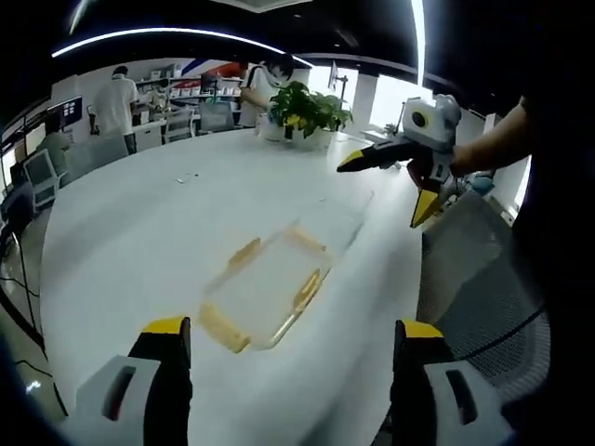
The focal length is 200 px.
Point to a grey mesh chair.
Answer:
(483, 288)

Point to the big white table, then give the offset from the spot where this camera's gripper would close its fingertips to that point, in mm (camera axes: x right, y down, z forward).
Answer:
(139, 232), offset (-283, -46, 159)

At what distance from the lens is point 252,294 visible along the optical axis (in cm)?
23.3

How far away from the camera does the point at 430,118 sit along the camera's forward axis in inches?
7.05

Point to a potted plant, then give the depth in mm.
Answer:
(307, 111), 749 mm

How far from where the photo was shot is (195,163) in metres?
0.60

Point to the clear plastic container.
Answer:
[268,283]

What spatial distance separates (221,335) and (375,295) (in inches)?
8.22

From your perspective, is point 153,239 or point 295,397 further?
point 153,239

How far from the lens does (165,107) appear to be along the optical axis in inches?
118.43

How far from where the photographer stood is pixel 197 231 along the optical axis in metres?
0.31

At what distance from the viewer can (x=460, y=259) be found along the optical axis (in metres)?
0.26

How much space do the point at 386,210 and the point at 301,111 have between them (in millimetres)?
580

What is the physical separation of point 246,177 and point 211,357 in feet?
1.50

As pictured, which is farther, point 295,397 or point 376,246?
point 376,246

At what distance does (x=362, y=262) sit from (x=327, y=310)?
0.12 meters

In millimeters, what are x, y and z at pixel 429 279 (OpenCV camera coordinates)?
(267, 97, 316)

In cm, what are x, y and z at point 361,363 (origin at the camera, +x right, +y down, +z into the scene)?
(7.4, 14.7, 17.2)

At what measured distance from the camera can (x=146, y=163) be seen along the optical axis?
57.8cm

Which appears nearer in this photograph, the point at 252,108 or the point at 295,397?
the point at 295,397

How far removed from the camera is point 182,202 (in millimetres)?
383
